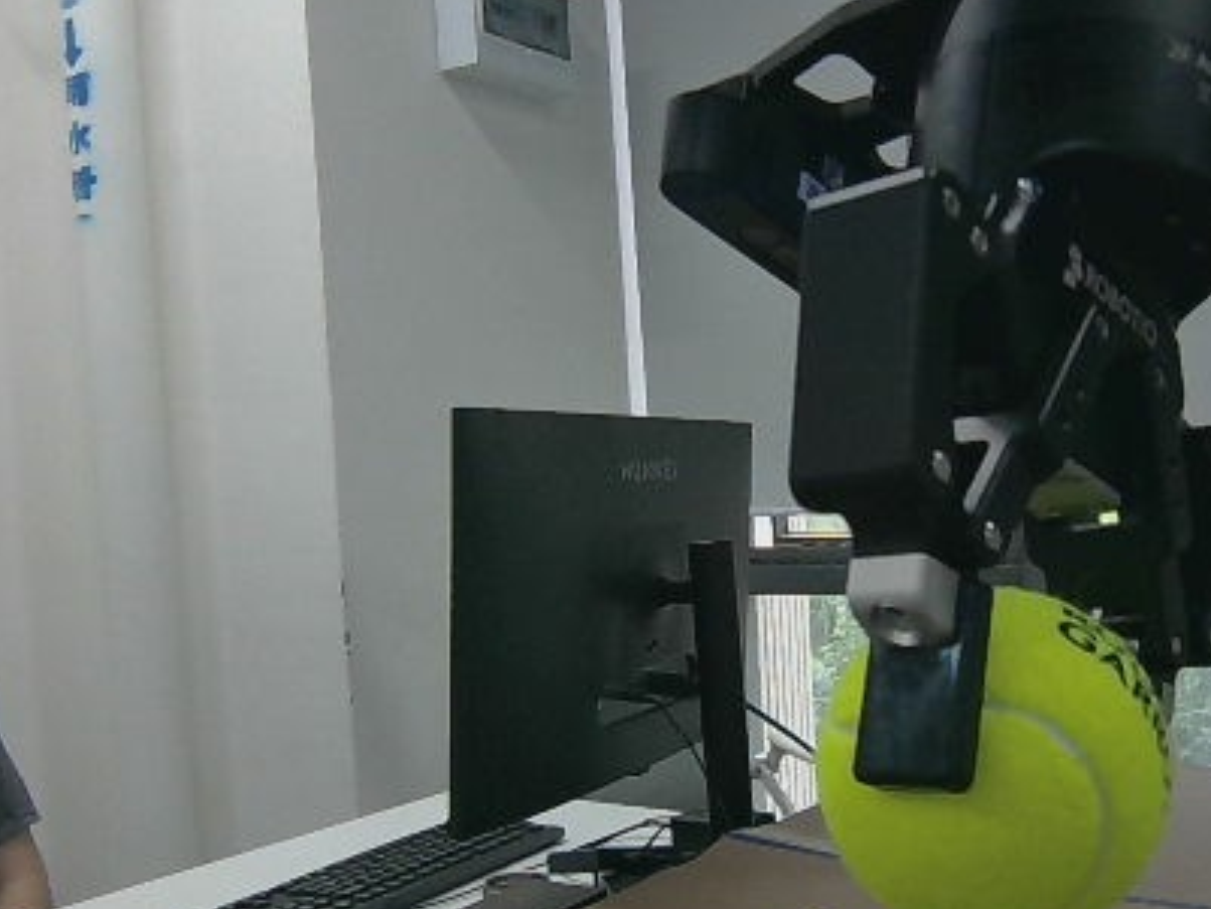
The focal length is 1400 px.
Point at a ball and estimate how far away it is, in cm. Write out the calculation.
Pixel: (1028, 853)
Opposite edges: (840, 852), (1159, 700)
Size in the image = √((1159 − 840)² + (852 − 700)²) = 353 px
True size ≈ 7.7 cm
Distance = focal length × true size ÷ size in the image = 1400 × 7.7 ÷ 353 = 30.5 cm
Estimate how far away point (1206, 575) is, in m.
0.369
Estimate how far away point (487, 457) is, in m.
1.022
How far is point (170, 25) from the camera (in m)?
2.380
